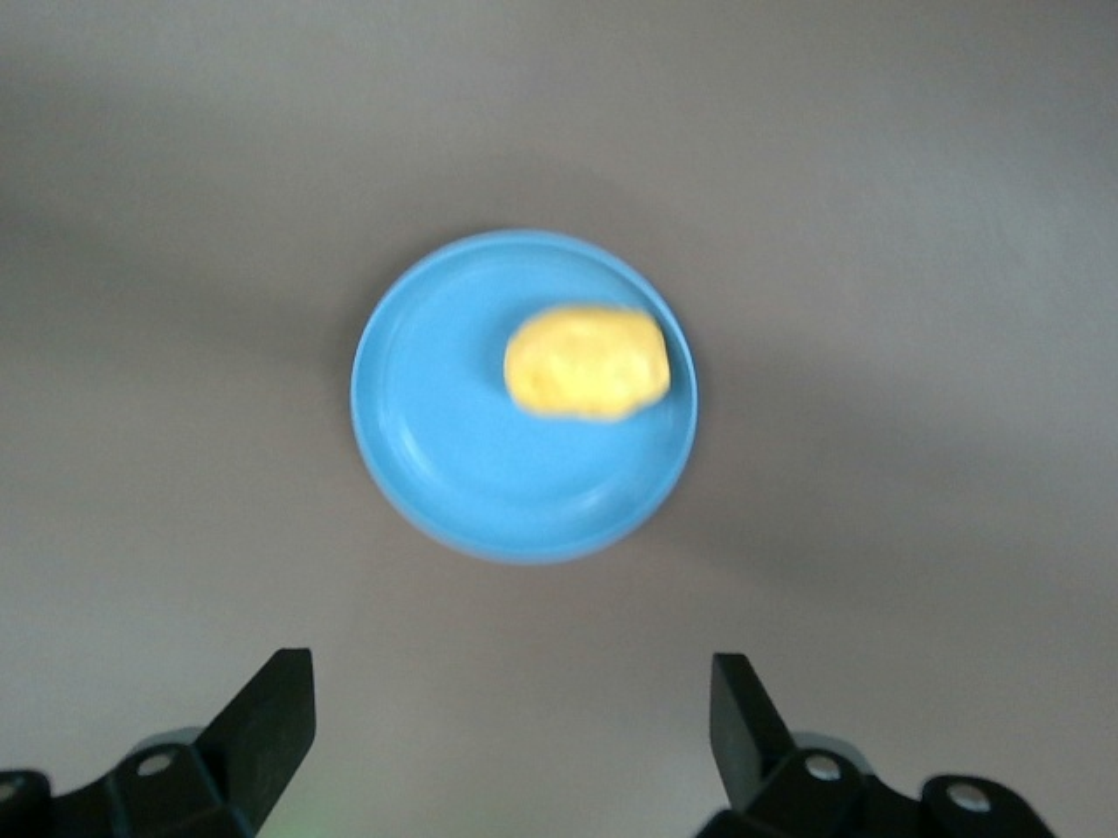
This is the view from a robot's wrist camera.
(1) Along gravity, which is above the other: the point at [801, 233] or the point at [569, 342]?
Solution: The point at [569, 342].
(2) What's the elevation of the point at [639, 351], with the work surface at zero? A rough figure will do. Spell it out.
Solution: Four centimetres.
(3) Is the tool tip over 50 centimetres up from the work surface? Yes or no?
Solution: No.
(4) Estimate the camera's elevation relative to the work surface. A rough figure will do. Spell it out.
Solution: Thirty-nine centimetres.
